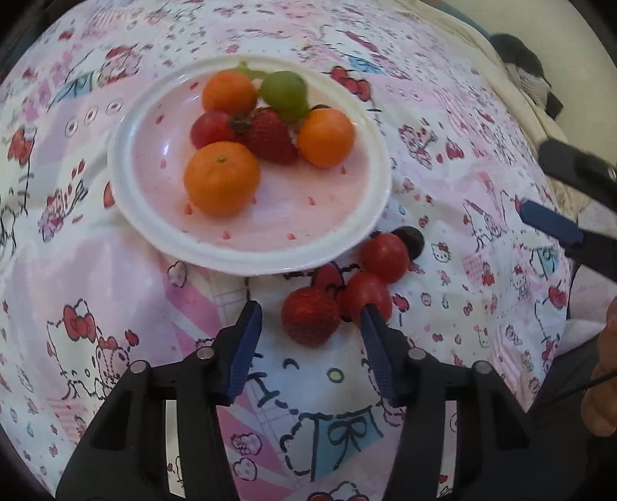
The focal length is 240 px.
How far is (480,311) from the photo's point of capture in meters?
0.16

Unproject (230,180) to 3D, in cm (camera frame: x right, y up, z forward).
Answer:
(-4.1, 3.4, 11.4)

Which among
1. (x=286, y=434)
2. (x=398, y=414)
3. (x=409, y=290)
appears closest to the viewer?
(x=286, y=434)

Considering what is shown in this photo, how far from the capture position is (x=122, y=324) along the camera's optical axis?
0.09 metres

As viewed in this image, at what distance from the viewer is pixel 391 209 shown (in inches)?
6.94

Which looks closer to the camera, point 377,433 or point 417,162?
point 377,433

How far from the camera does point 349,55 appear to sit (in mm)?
224

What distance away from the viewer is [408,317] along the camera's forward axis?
0.15 metres

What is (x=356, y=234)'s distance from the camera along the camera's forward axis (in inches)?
5.31

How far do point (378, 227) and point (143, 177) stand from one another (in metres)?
0.16

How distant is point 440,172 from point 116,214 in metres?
0.27

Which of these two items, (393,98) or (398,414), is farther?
(393,98)

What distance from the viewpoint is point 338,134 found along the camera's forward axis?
0.14 metres

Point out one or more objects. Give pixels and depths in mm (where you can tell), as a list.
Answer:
- dark grape [412,239]: 152 mm
- loose strawberry [310,320]: 113 mm
- white plate [154,231]: 98 mm
- pink cartoon-print bedspread [115,347]

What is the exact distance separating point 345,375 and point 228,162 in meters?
0.13

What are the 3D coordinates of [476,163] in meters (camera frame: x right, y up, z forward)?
(0.205, 0.103, 0.227)

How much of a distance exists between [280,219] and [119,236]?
98 millimetres

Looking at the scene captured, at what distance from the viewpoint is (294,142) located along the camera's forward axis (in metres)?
0.15
